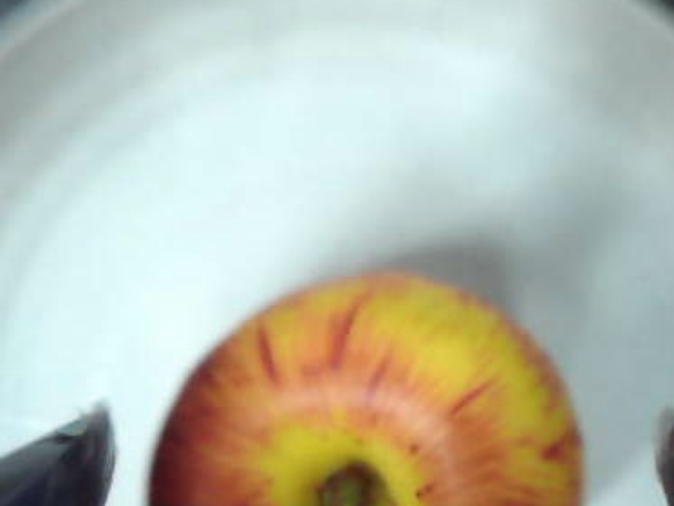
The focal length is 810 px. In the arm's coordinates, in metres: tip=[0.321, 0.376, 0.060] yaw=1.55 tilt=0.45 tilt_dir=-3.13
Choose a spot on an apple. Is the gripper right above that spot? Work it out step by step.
Apple: pixel (365, 474)
Where the gripper would land: (389, 431)
Gap right in the picture ≈ -0.003 m
Gap up in the picture ≈ -0.003 m
Picture right, in the arm's axes = (cos(yaw), sin(yaw)) = (cos(1.55), sin(1.55)) = (0.021, 1.000)
Picture up, in the arm's axes = (-sin(yaw), cos(yaw)) = (-1.000, 0.021)
Move = gap right × picture right + gap up × picture up = -0.003 × (0.021, 1.000) + (-0.003) × (-1.000, 0.021) = (0.003, -0.003) m
New position = tip + move = (0.321, 0.376) + (0.003, -0.003) = (0.324, 0.373) m
Distance to move = √(0.003² + (-0.003)²) = 0.004 m
Lined up (within 0.02 m)? 0.004 < 0.02, so yes
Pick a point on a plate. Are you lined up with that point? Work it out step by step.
Plate: pixel (264, 103)
Where the gripper would land: (389, 431)
Gap right in the picture ≈ -0.027 m
Gap up in the picture ≈ 0.063 m
Picture right, in the arm's axes = (cos(yaw), sin(yaw)) = (cos(1.55), sin(1.55)) = (0.021, 1.000)
Picture up, in the arm's axes = (-sin(yaw), cos(yaw)) = (-1.000, 0.021)
Move = gap right × picture right + gap up × picture up = -0.027 × (0.021, 1.000) + 0.063 × (-1.000, 0.021) = (-0.064, -0.026) m
New position = tip + move = (0.321, 0.376) + (-0.064, -0.026) = (0.257, 0.350) m
Distance to move = √((-0.064)² + (-0.026)²) = 0.069 m
Lined up (within 0.02 m)? 0.069 ≥ 0.02, so no
